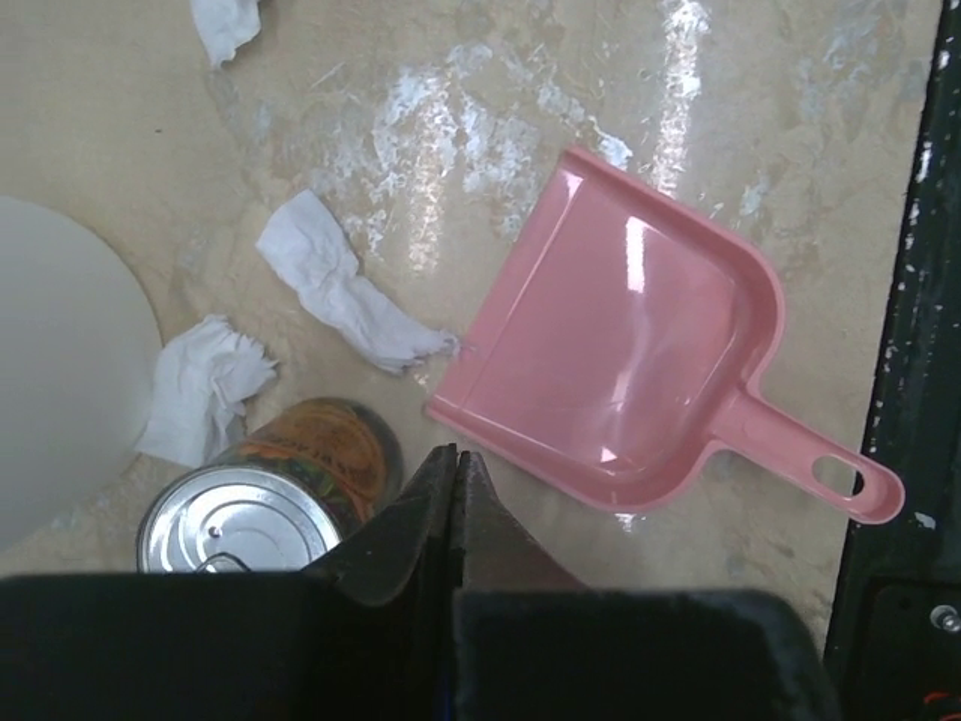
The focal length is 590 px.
Prompt: For the pink dustpan at (623, 361) to end up at the tin can at (278, 488), does it shift right or left?
A: left
B: right
Response: A

Prompt: In the wrist camera image, which vertical direction is the tin can at (278, 488) from the pink dustpan at (623, 361)? Choose down or up.
A: down
B: up
Response: A

Prompt: Does the pink dustpan at (623, 361) have to move farther from or closer to the camera to get to the tin can at (278, 488)?
A: closer
B: farther
Response: A

